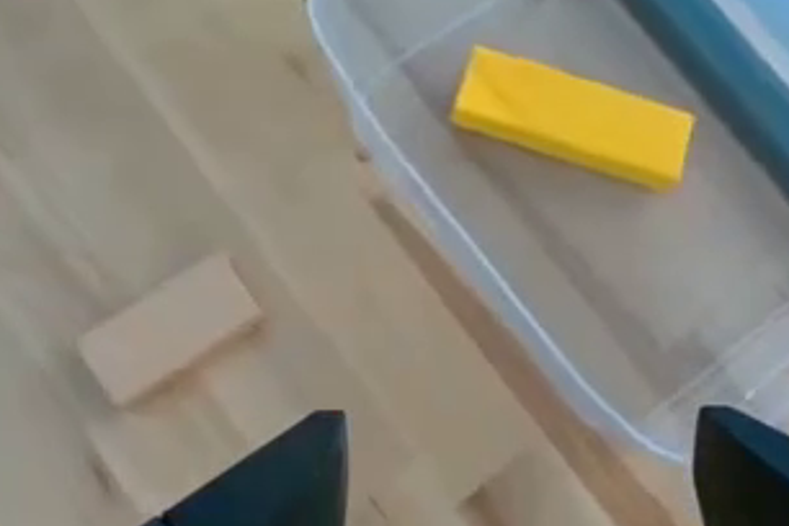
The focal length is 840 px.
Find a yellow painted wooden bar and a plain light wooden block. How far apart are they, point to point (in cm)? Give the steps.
Yellow painted wooden bar: pixel (571, 117), depth ≈ 32.1 cm
Plain light wooden block: pixel (168, 328), depth ≈ 30.1 cm
Gap in the image plane ≈ 16.9 cm
Depth gap = 32.1 − 30.1 = 2.0 cm
Straight-line distance = √(gap in the image plane² + depth gap²) = √(16.9² + 2.0²) = 17.0 cm
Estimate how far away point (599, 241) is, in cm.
33.6
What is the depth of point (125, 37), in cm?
33.8
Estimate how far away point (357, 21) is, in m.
0.348
